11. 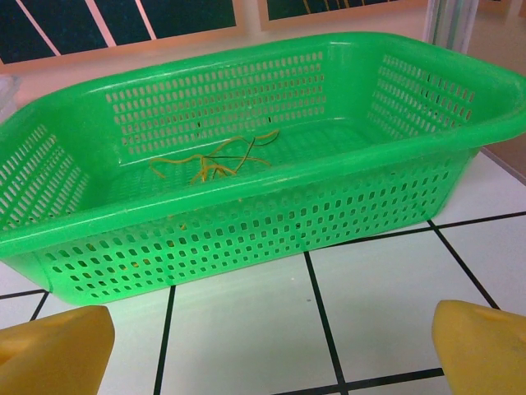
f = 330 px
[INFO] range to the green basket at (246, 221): 7.4 inches.
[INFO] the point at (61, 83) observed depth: 17.2 inches.
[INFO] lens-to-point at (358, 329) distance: 7.5 inches.
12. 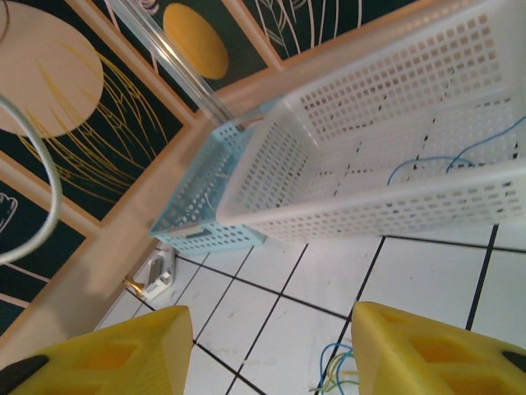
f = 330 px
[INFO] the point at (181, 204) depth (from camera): 24.4 inches.
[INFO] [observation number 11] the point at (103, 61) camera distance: 16.8 inches.
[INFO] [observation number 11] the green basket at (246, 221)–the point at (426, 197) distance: 4.9 inches.
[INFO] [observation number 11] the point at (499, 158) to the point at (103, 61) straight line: 19.6 inches.
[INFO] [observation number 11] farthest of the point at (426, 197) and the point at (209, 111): The point at (209, 111).
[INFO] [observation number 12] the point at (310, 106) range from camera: 20.0 inches.
